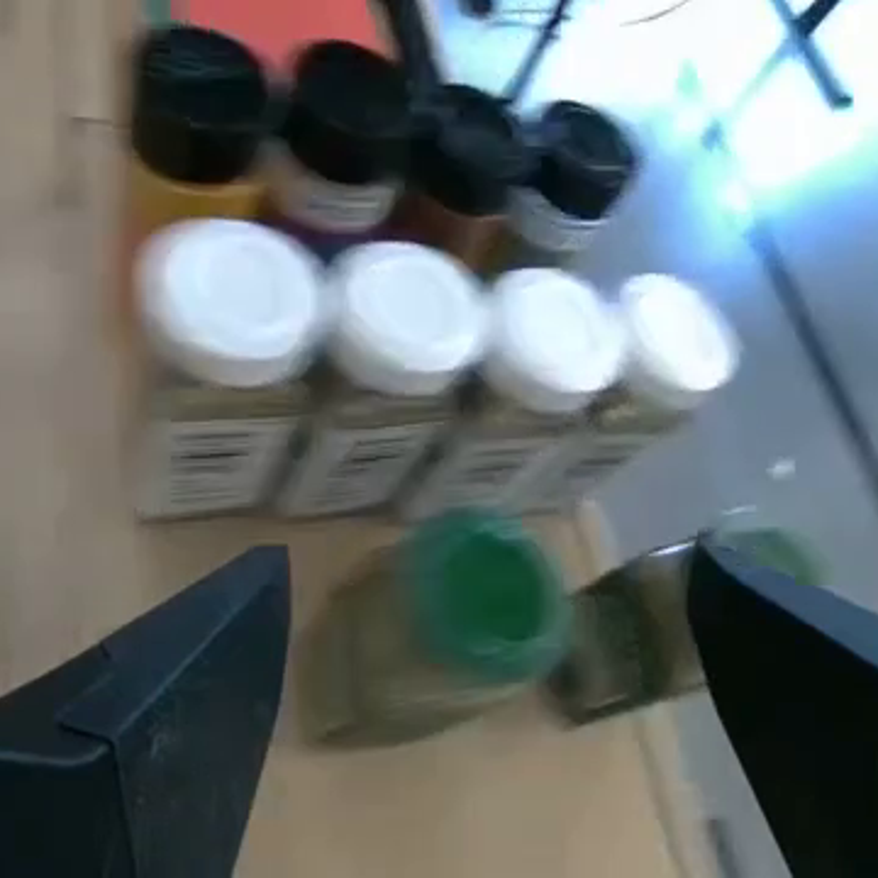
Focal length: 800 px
Operator: Would a gripper nudging the pale lid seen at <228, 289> straight to the image's closest side edge push it left or right?
Robot: Left.
Operator: Which of the pale lid or the green-lidded jar seen at <440, 632> sits with a smaller gap to the image's upper border?
Robot: The pale lid.
Operator: To make the pale lid bump the green-lidded jar seen at <440, 632> by a sideways shove, should the shove go leftward or rightward, as the camera sees it?
Robot: Rightward.
Operator: Suppose the photo is turned upside down. Does the green-lidded jar seen at <440, 632> end up nearer the top than the white-lidded spice jar seen at <554, 345>?
Robot: Yes.
